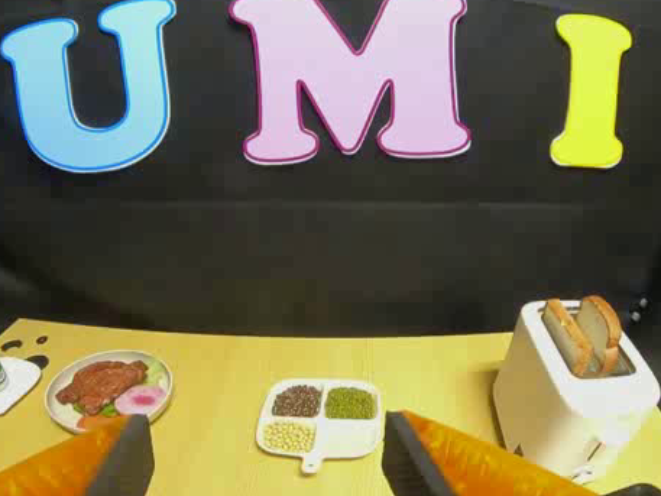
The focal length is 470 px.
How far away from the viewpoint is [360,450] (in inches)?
20.93

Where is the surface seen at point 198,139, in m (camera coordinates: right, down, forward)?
(-0.211, -0.203, 0.730)

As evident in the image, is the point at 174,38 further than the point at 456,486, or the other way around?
the point at 174,38

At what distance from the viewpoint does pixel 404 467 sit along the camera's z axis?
0.407 ft

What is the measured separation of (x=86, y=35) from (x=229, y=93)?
28.9 centimetres

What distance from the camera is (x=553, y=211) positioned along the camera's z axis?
77.3cm

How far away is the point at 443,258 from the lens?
0.808 metres

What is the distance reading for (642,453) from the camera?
473mm

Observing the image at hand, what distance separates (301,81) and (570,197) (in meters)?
0.513

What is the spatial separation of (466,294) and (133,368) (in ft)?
1.932

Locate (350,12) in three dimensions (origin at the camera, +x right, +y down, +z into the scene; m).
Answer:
(0.042, -0.415, 0.648)

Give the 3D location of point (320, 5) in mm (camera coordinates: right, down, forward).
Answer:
(-4, -429, 644)

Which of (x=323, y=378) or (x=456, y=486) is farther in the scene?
(x=323, y=378)

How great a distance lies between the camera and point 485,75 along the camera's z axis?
686 millimetres

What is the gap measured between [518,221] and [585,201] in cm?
14.0

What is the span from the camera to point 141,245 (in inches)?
31.74

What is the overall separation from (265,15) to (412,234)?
475mm

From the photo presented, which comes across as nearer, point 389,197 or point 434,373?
point 434,373

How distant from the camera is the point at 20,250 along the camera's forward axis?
81.6 centimetres

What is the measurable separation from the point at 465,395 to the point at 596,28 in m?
0.724

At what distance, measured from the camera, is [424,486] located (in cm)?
10.5
